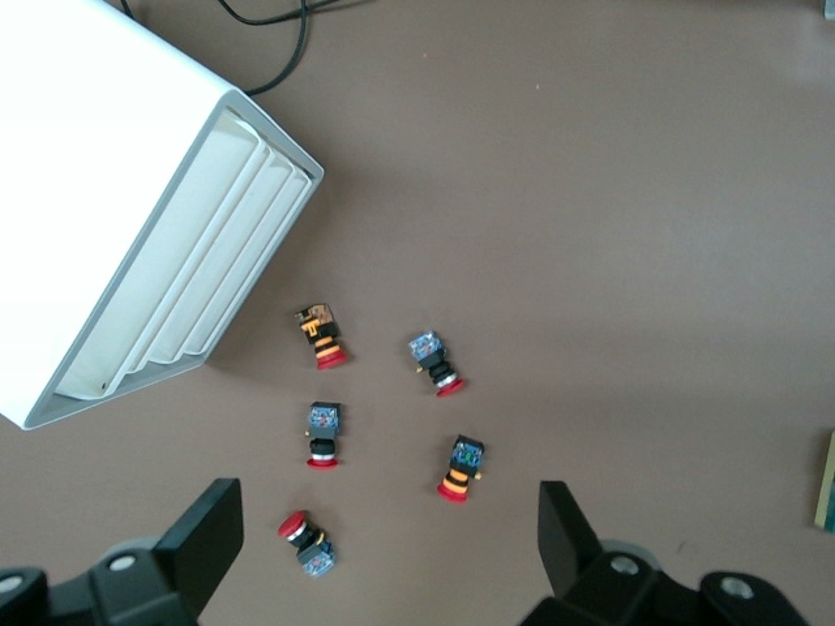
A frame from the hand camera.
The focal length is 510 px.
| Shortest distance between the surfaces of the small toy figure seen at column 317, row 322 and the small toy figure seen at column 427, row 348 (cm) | 7.9 |
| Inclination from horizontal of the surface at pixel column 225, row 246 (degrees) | 88 |
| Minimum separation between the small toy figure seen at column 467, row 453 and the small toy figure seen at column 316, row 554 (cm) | 15.4 |
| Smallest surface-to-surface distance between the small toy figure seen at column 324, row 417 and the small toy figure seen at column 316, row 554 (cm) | 6.3 |
